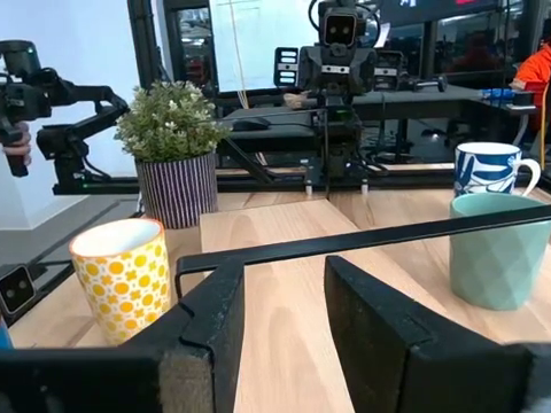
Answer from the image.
### Gripper needs to go left or right to reach the teal-green mug @ column 495, row 254?
Right, no doubt.

### Would the teal-green mug @ column 495, row 254 remain out ahead of the end effector after it moves 90 mm forward?
yes

